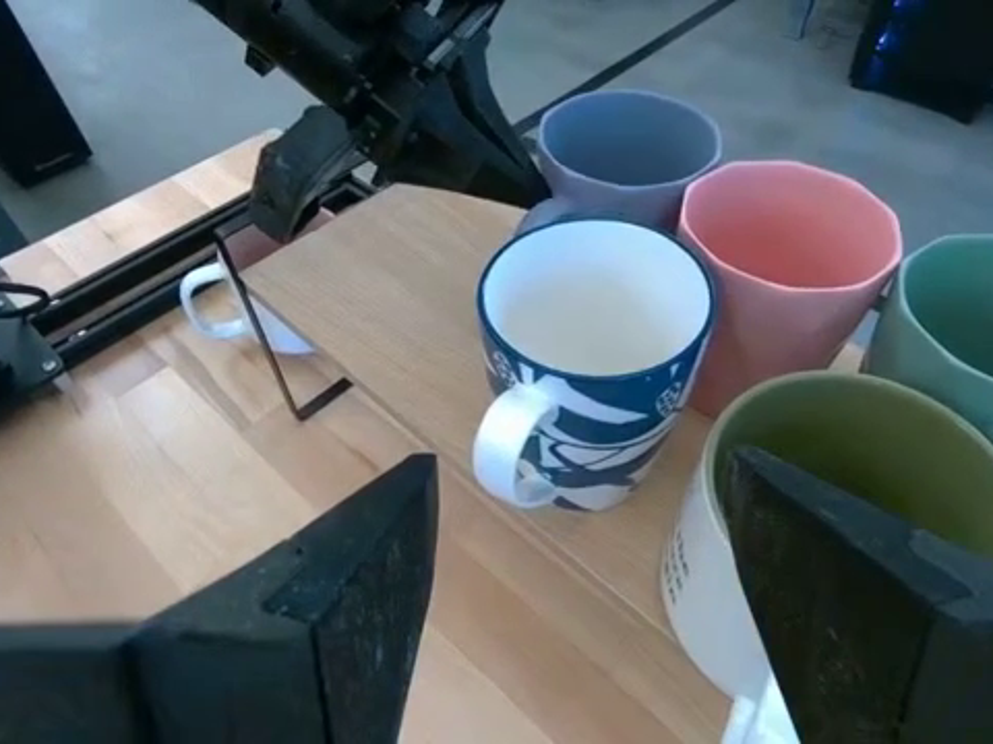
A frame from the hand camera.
Where does the coral pink mug at column 793, row 234 lie vertically with respect to the gripper's line of approach, according to the wrist camera, in meters?
=> up 0.008 m
How far should you strafe to line up with the coral pink mug at column 793, row 234?
a. right 0.111 m b. left 0.111 m
=> a.
what's the forward distance to the coral pink mug at column 793, row 234 from the fingertips along the gripper's pointing direction
a. 0.205 m b. 0.128 m
=> a.
